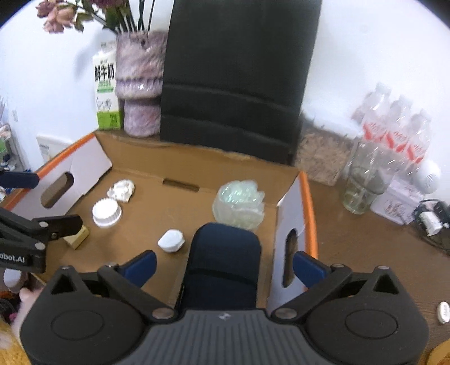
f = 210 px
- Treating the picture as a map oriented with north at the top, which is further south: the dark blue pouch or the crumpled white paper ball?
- the dark blue pouch
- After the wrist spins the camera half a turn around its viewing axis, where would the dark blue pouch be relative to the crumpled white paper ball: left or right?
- left
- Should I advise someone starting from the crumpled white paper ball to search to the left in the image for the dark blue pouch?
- no
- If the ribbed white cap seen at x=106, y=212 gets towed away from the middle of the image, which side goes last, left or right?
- right
